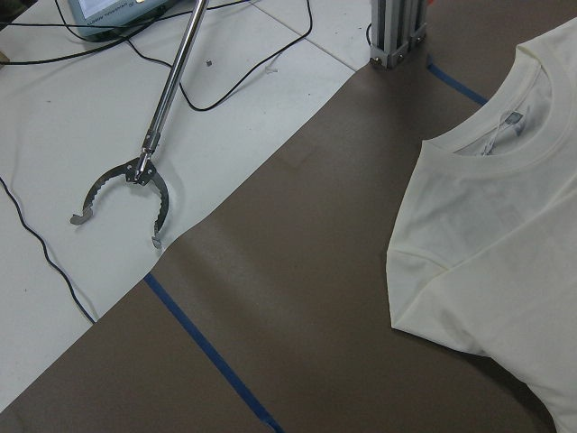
If I drew a straight line from the aluminium post at x=398, y=37 to the point at x=299, y=31, how long would it be? Measure in millimeters. Roughly is fine. Number only.

269

Which of the point at x=244, y=261 and the point at x=299, y=31 is at the front, depth-wise?

point at x=244, y=261

The point at x=22, y=34 — depth? Measure in millimeters. Roughly is fine. Number only.

814

